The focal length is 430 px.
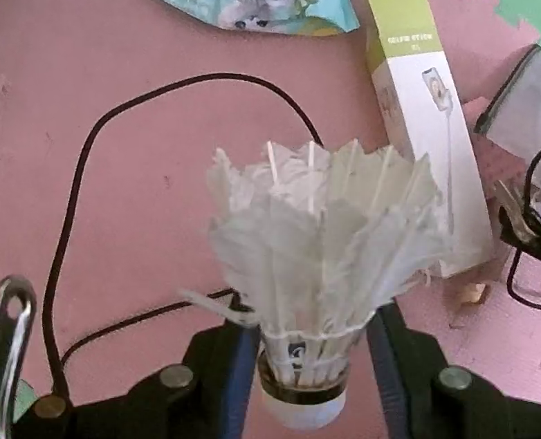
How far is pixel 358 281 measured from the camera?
0.094 metres

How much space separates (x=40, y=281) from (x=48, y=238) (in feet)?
0.120

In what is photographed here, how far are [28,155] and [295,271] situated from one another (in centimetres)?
31.3

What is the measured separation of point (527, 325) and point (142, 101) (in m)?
0.396

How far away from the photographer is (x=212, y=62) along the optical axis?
32.4 cm

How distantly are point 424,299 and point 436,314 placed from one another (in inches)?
0.74

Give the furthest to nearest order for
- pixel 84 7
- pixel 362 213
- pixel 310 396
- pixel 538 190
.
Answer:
pixel 84 7 → pixel 538 190 → pixel 310 396 → pixel 362 213

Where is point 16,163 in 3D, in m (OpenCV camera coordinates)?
(-0.219, -0.043, 0.314)

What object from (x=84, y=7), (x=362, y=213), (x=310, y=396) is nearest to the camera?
(x=362, y=213)

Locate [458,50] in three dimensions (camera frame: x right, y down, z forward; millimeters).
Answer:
(171, -155, 339)

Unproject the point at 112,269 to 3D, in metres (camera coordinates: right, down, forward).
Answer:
(-0.125, 0.041, 0.318)

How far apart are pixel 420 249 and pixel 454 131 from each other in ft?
0.766

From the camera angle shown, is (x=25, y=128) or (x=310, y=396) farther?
(x=25, y=128)

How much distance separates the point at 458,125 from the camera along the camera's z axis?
0.292 metres

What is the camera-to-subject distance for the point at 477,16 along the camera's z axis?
1.120 ft

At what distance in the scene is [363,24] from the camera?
0.331 metres

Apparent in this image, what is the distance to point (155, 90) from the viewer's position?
321 mm

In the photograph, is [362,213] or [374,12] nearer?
[362,213]

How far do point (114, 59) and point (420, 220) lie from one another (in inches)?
12.29

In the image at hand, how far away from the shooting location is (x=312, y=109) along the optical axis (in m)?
0.328

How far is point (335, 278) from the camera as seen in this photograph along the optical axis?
93mm

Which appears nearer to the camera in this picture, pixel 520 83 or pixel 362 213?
pixel 362 213

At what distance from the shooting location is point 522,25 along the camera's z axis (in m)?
0.345
